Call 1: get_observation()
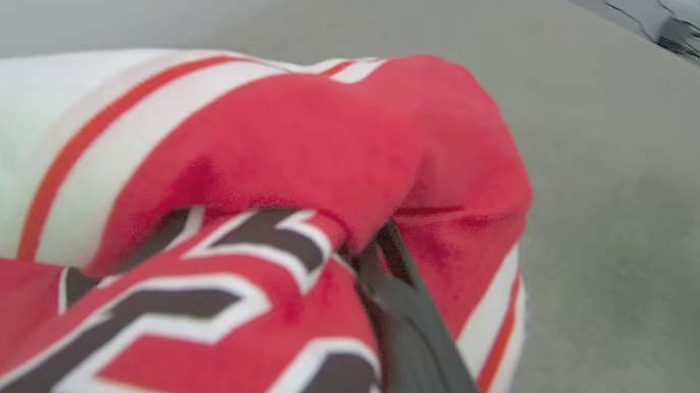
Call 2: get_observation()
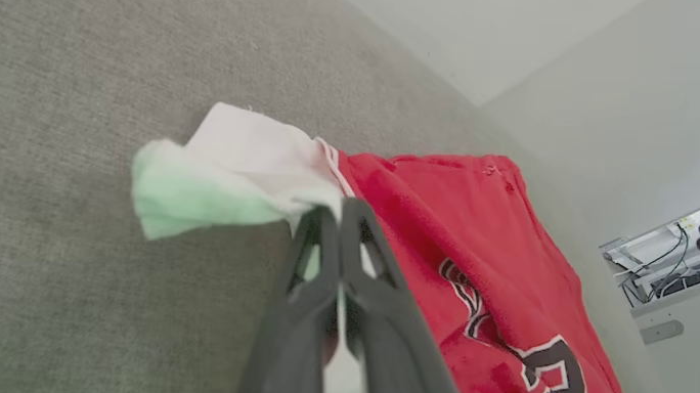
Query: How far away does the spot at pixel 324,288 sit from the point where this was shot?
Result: approx. 8.3 centimeters
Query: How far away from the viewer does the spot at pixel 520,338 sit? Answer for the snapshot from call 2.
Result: approx. 27.1 centimeters
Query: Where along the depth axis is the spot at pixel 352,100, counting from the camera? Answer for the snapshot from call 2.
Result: approx. 29.5 centimeters
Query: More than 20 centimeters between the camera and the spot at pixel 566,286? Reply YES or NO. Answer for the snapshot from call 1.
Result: YES
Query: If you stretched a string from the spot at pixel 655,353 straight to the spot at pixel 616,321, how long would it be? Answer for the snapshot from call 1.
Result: approx. 2.4 centimeters
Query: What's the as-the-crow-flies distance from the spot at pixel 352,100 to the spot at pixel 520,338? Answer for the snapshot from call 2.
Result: approx. 15.6 centimeters
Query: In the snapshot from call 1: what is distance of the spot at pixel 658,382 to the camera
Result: approx. 26.8 centimeters
